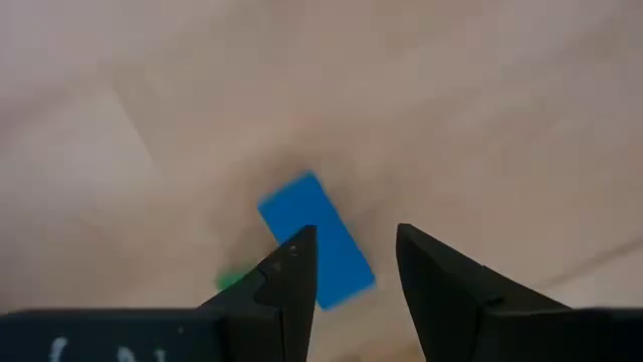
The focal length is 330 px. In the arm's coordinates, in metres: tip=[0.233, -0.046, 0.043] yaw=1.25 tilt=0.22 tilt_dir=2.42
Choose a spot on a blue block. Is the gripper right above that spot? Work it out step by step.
Blue block: pixel (297, 206)
Spot straight below the gripper: (340, 215)
Gap right in the image: about -0.019 m
Gap up in the image: about 0.004 m
Image right, in the arm's axes = (cos(yaw), sin(yaw)) = (cos(1.25), sin(1.25)) = (0.315, 0.949)
Image up, in the arm's axes = (-sin(yaw), cos(yaw)) = (-0.949, 0.315)
Move = gap right * image right + gap up * image up = -0.019 * (0.315, 0.949) + 0.004 * (-0.949, 0.315) = (-0.010, -0.017) m
Goal = tip + move = (0.233, -0.046) + (-0.010, -0.017) = (0.223, -0.063) m
Length of the move = sqrt((-0.010)^2 + (-0.017)^2) = 0.01972 m
Lined up (within 0.02 m)? 0.01972 < 0.02, so yes
